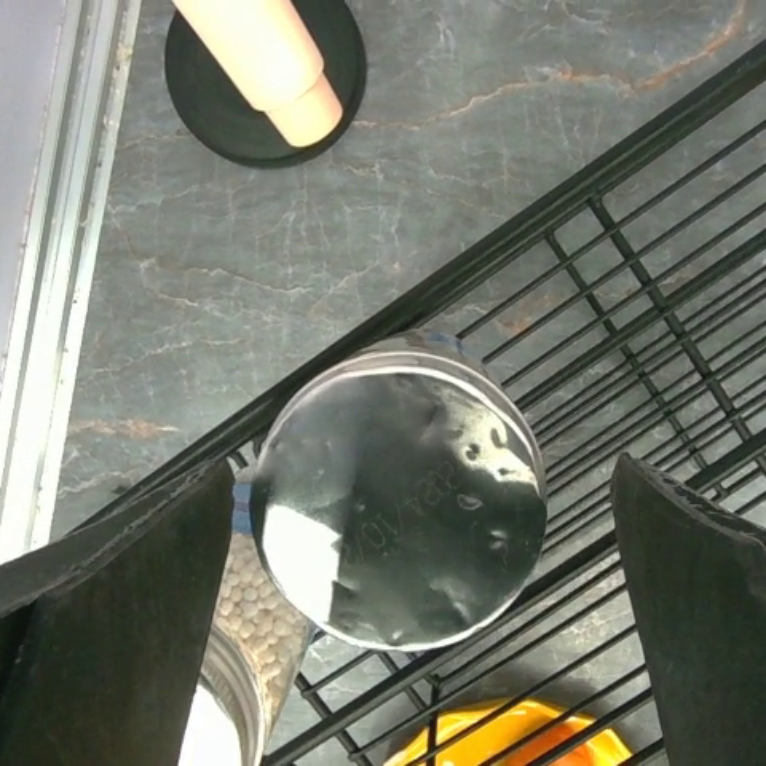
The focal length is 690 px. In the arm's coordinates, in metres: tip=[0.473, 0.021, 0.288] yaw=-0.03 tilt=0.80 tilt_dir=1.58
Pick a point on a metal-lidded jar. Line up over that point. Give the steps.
Metal-lidded jar: at (399, 511)
Spot straight below the gripper: (421, 473)
Error right in the image ≈ -0.003 m
Error up in the image ≈ -0.002 m
Image right, in the arm's axes = (cos(yaw), sin(yaw)) = (cos(-0.03), sin(-0.03)) = (1.000, -0.030)
Image up, in the arm's axes = (-sin(yaw), cos(yaw)) = (0.030, 1.000)
Move = error right * image right + error up * image up = -0.003 * (1.000, -0.030) + (-0.002) * (0.030, 1.000) = (-0.003, -0.002) m
New position = tip + move = (0.473, 0.021) + (-0.003, -0.002) = (0.470, 0.019) m
Length of the move = sqrt((-0.003)^2 + (-0.002)^2) = 0.004 m
Lined up already (within 0.02 m)? 0.004 < 0.02, so yes
